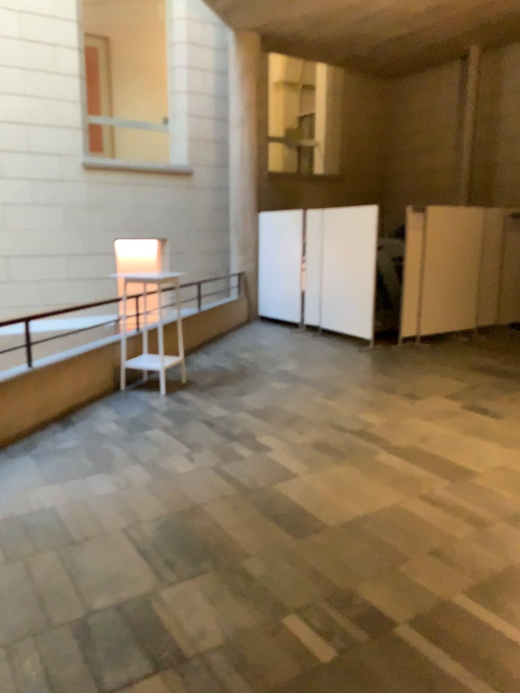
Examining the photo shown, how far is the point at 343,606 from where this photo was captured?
2.45 m

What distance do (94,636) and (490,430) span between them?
3.40m

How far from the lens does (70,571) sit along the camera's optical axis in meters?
2.68

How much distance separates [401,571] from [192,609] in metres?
1.00

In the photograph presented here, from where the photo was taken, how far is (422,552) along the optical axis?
9.37ft

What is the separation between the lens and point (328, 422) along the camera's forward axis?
468cm

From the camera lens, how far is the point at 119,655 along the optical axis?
215cm

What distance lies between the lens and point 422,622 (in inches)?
92.7

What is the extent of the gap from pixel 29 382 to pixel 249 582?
8.89ft

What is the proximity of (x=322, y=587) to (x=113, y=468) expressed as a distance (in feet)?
5.83

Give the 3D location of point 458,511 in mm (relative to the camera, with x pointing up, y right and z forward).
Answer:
(-999, 1149, 3266)

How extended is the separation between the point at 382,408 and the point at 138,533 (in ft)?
8.72

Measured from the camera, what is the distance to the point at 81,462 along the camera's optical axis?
388cm

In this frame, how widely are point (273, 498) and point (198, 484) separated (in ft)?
1.66

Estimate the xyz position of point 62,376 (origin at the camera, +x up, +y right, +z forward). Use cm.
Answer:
(-32, -166, 478)

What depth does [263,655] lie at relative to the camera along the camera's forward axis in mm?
2168

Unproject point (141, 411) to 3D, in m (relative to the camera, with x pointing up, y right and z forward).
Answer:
(-0.63, -1.03, 4.93)

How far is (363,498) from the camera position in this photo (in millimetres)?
3424
